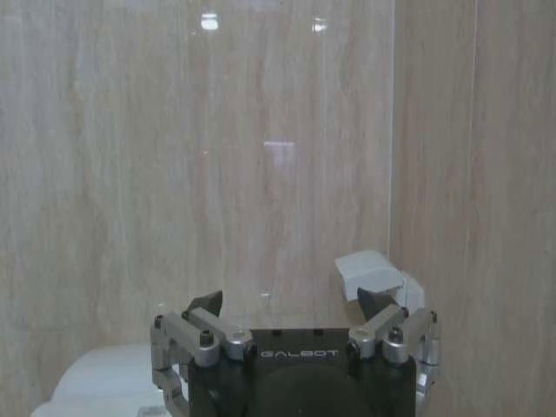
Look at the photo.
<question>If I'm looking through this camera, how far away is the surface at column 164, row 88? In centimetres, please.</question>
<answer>It's about 57.4cm away.</answer>
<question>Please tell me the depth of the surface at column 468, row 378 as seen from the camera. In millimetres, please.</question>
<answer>I'd estimate 406mm.</answer>
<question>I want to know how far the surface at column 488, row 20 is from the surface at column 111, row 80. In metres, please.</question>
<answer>That's roughly 0.650m.</answer>
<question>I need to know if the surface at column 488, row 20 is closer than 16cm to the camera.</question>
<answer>no</answer>
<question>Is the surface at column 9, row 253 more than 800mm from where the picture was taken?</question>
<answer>no</answer>
